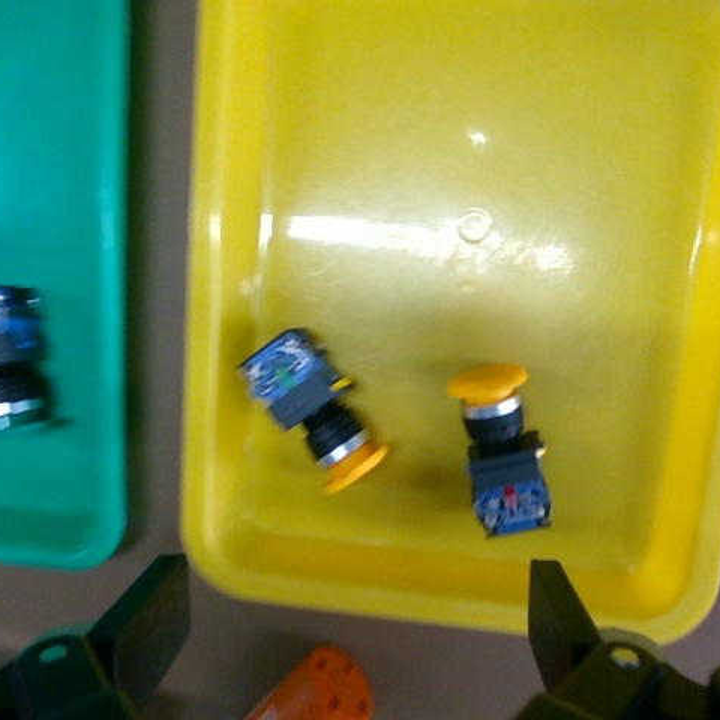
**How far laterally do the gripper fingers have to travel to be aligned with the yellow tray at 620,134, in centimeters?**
12 centimeters to the right

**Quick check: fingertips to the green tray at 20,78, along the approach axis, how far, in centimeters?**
16 centimeters

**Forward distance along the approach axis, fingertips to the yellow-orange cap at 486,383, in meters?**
0.12 meters

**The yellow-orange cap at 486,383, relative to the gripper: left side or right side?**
right

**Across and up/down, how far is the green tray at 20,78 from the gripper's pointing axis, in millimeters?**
185 millimeters to the left; 189 millimeters up

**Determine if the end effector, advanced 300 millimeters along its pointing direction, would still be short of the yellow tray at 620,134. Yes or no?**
no

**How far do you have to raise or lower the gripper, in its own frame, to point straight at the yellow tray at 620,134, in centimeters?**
15 centimeters up

